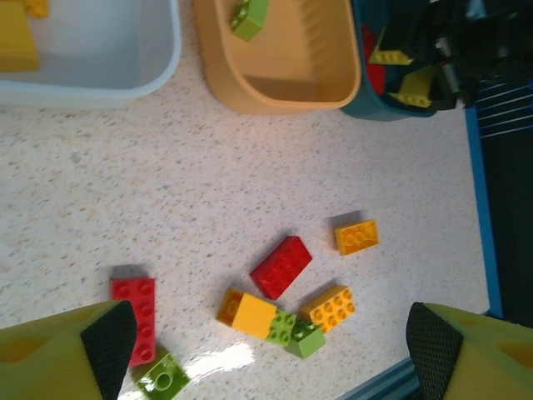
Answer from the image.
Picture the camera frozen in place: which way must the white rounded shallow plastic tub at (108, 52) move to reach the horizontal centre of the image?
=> Right
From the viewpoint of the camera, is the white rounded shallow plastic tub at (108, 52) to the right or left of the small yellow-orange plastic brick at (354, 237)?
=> Left
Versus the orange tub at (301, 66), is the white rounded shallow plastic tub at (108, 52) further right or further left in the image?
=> Left
